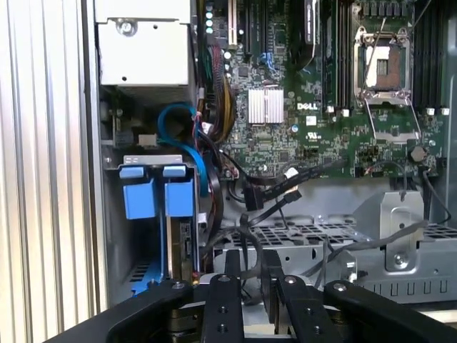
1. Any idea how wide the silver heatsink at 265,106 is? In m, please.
Close to 0.043 m.
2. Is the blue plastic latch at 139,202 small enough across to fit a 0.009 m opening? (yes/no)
No
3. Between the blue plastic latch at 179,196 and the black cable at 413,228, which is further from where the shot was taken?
The black cable is farther.
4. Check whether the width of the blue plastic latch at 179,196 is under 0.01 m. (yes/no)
No
